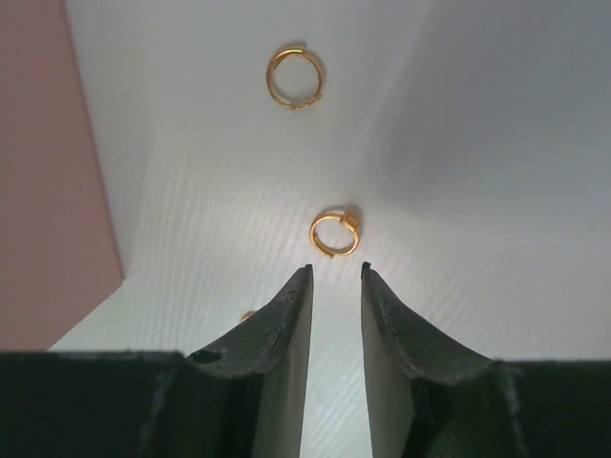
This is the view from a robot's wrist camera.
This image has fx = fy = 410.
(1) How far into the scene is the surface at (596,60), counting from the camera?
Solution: Maybe 123 mm.
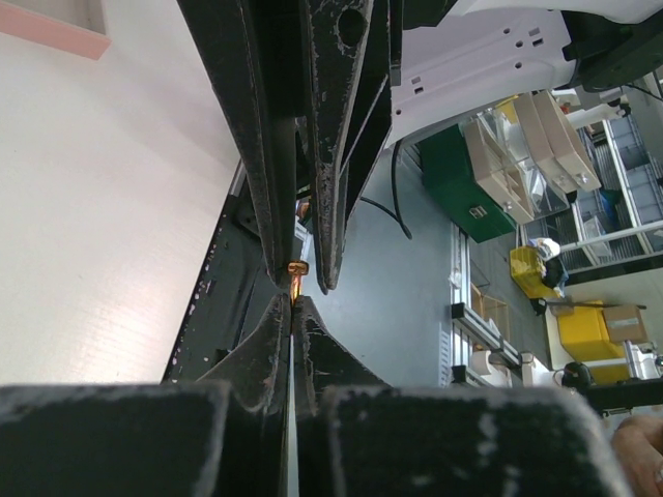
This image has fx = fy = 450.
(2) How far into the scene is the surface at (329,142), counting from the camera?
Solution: Maybe 132 mm.
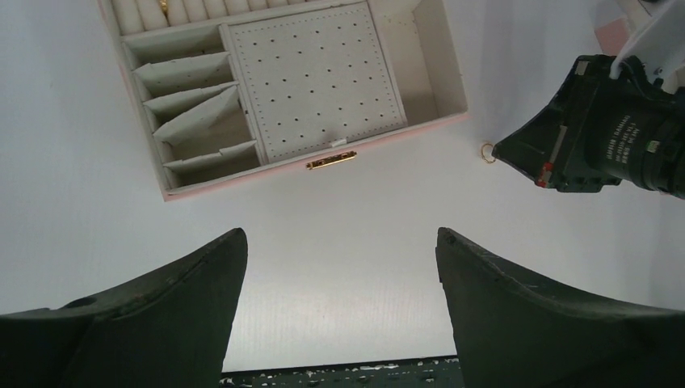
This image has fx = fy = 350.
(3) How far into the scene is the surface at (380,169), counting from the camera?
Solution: Maybe 337 mm.
